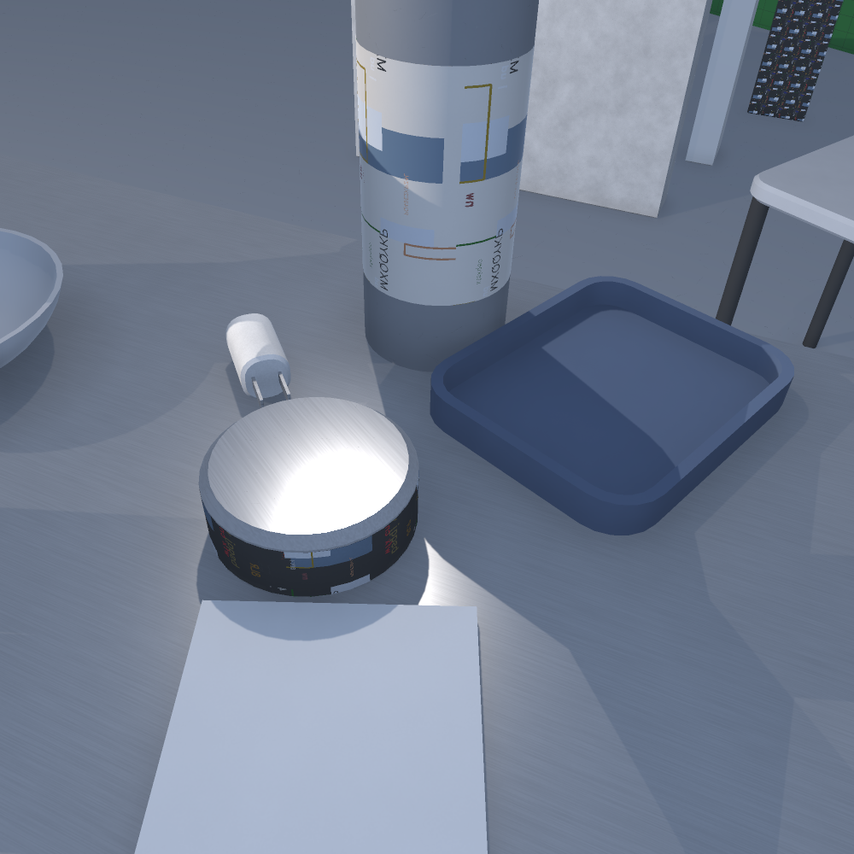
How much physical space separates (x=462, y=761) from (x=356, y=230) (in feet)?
6.219

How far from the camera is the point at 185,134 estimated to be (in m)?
2.477

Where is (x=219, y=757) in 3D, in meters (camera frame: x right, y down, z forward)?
(-0.065, 0.103, 0.253)

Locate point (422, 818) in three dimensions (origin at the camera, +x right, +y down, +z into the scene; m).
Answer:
(-0.001, 0.116, 0.241)

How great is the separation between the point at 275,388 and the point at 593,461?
154 millimetres

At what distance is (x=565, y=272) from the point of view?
190.9cm

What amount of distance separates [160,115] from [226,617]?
104.11 inches

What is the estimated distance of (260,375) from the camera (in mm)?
385

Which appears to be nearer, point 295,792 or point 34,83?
point 295,792

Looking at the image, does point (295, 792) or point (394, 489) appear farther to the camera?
point (394, 489)

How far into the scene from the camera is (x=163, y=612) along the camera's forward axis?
0.301 metres

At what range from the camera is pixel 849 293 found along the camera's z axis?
6.138 feet

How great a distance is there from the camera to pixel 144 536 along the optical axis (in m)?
0.329

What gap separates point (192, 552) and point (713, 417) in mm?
246

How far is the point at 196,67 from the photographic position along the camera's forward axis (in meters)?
2.944

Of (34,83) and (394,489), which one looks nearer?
(394,489)

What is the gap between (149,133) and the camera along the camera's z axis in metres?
2.475
